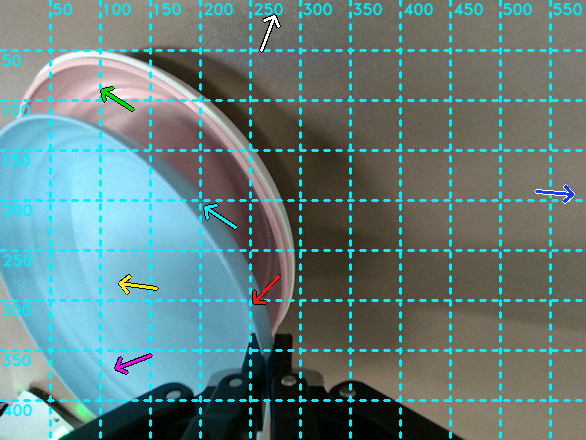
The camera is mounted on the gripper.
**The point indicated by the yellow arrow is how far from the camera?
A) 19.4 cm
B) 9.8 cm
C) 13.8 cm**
A) 19.4 cm

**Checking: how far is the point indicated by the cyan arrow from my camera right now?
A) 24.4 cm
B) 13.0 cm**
B) 13.0 cm

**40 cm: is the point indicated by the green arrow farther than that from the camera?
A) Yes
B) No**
B) No

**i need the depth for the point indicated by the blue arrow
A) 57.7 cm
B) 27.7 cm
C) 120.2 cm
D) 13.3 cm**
D) 13.3 cm

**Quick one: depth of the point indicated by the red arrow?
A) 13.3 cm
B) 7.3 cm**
A) 13.3 cm

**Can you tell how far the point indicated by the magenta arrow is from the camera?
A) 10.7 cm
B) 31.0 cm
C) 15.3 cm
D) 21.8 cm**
D) 21.8 cm

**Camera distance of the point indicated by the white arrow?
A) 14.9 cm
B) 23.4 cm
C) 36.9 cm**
A) 14.9 cm

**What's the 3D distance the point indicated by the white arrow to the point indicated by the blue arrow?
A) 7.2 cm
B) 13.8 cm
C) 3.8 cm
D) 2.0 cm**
B) 13.8 cm

